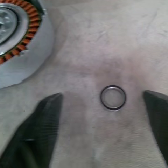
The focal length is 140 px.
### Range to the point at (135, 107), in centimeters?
Maybe 10.6 cm.

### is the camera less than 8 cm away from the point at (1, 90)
no

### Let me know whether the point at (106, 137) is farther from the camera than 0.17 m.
no

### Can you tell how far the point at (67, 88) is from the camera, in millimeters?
Approximately 119 mm.

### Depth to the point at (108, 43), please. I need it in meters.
Close to 0.132 m.

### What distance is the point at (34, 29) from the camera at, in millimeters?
It's roughly 115 mm from the lens.

